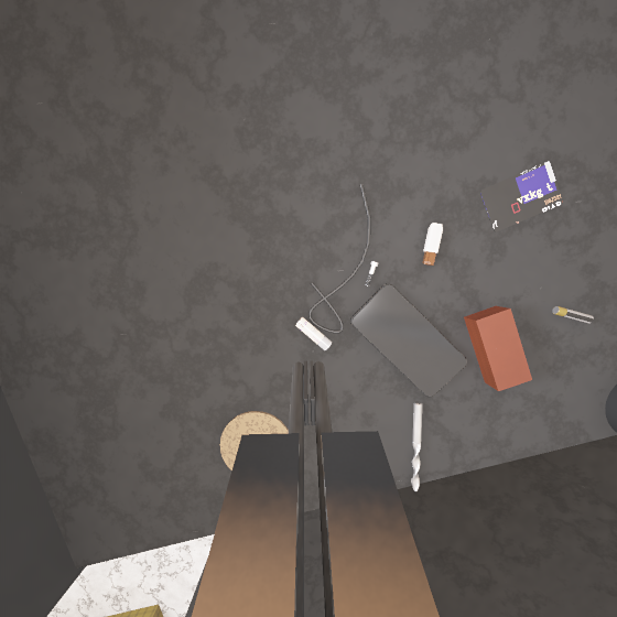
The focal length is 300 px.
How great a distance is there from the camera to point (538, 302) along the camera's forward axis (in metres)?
0.374

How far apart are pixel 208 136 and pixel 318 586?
0.843 metres

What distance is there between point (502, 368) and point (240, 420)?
1.094 feet

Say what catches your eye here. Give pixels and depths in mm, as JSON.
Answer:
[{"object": "battery", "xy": [313, 334], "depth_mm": 371}, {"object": "plug", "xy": [432, 242], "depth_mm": 357}, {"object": "phone", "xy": [408, 341], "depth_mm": 375}, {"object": "card", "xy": [521, 196], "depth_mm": 359}, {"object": "block", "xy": [498, 347], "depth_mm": 352}, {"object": "bolt", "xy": [371, 272], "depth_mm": 367}]

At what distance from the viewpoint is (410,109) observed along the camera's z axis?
13.84 inches

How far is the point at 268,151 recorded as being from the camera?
0.361 meters

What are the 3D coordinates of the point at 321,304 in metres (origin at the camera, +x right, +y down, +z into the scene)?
(0.016, -0.005, 0.381)

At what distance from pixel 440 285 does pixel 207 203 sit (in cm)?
30.8

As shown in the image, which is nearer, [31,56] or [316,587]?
[31,56]

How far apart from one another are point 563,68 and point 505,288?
0.256 meters

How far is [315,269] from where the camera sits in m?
0.376

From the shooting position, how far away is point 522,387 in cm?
38.6

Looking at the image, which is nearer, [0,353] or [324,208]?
[324,208]

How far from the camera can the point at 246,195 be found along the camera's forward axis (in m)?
0.368

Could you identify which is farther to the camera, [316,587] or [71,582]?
[316,587]

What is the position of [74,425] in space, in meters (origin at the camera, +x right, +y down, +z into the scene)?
(-0.320, 0.161, 0.408)

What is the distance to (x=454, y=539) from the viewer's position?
638 mm

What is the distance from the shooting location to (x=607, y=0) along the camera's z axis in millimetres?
334
